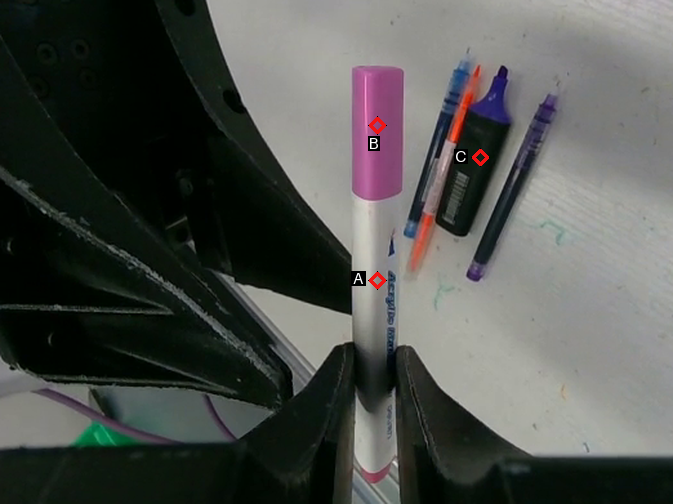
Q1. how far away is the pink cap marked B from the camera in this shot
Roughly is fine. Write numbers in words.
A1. Five inches

